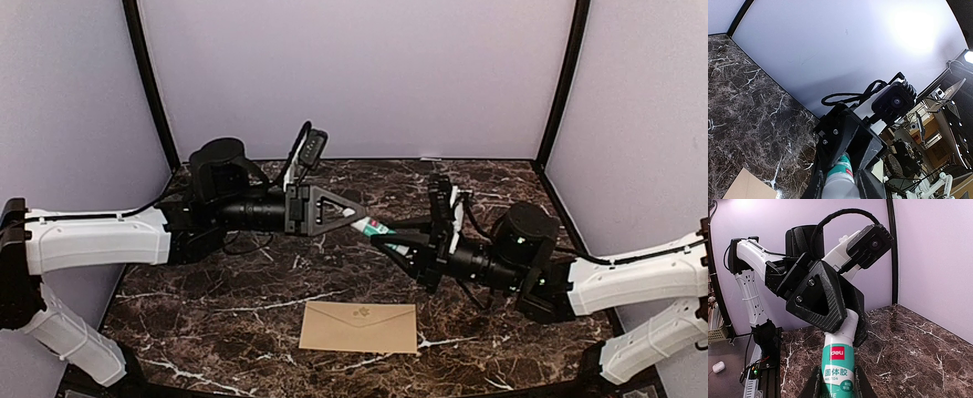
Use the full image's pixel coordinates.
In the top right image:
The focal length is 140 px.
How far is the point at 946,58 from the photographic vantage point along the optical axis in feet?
1.970

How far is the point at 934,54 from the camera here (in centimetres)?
60.0

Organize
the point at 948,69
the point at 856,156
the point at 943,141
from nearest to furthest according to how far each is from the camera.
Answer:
the point at 856,156
the point at 948,69
the point at 943,141

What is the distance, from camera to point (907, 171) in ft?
10.360

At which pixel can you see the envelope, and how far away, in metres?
[747, 187], 0.244 metres

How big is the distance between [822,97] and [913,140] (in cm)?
468.2

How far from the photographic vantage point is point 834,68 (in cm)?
66.7

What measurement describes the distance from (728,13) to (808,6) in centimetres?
41.1

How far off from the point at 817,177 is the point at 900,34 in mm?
689

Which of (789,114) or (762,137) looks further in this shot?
(789,114)

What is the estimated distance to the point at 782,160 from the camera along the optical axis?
15.25 inches

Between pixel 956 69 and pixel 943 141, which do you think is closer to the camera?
pixel 956 69

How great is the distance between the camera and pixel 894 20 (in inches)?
21.79

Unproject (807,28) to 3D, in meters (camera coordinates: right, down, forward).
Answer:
(-0.138, -0.328, 0.592)

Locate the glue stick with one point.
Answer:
(841, 172)

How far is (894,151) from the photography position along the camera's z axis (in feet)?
10.712

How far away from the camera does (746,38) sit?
60.9cm

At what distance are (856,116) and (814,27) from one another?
54.4 cm

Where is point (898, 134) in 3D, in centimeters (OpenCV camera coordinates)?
(181.6, 100.9, 387.4)
